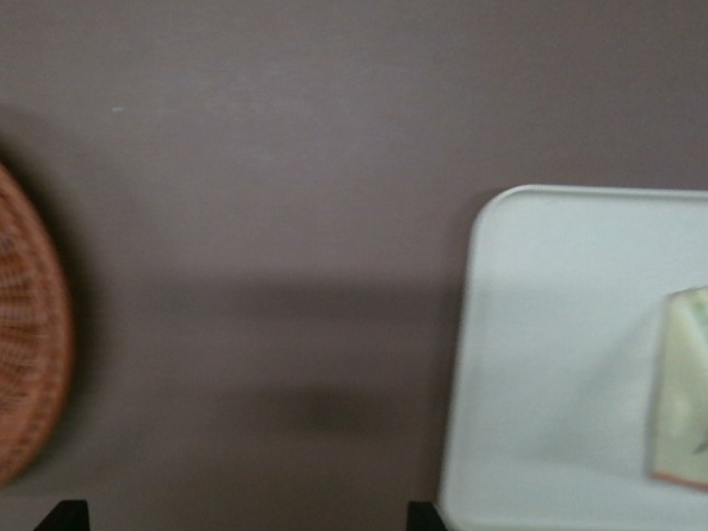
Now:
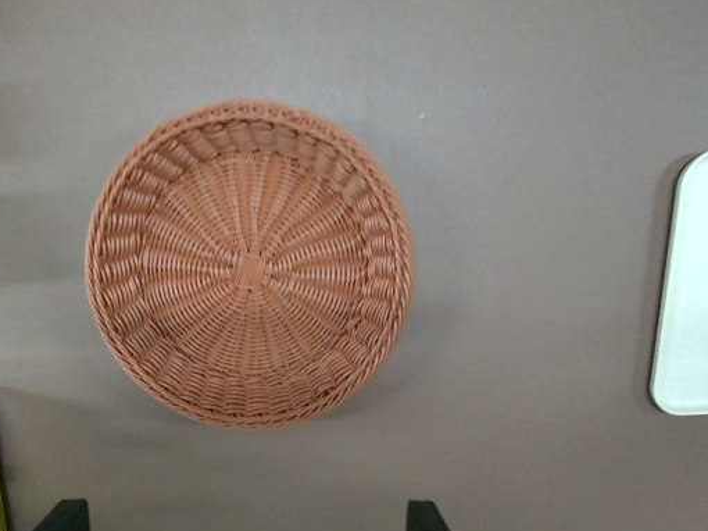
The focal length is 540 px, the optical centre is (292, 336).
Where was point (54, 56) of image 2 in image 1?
out of view
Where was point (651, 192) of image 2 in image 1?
[442, 236]
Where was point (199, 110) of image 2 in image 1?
out of view
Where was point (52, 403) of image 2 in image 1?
out of view
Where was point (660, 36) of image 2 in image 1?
[446, 17]
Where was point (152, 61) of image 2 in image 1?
out of view
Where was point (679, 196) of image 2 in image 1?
[477, 245]
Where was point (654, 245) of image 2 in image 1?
[447, 309]
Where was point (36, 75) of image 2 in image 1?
out of view
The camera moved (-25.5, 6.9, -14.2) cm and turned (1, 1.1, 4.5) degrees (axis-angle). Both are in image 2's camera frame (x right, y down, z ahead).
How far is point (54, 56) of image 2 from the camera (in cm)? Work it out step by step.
In image 1: out of view, so can't triangulate
Depth ~ 48.4 cm
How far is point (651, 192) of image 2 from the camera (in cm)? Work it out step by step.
In image 1: (442, 236)
Lens distortion: small
Without the rotation = (442, 236) rotated by (-1, -1.1, -4.5) degrees = (423, 235)
Parallax in x = 423 - 651 = -228 px
Pixels from centre = 423 - 292 = 131 px
Depth = (focal length * move right - pixels from centre * move ahead) / parallax = (540 * (-25.5) - 131 * (-14.2)) / (-228) = (-13770 - (-1860.2)) / (-228) = -11909.8 / (-228) = 52.2 cm
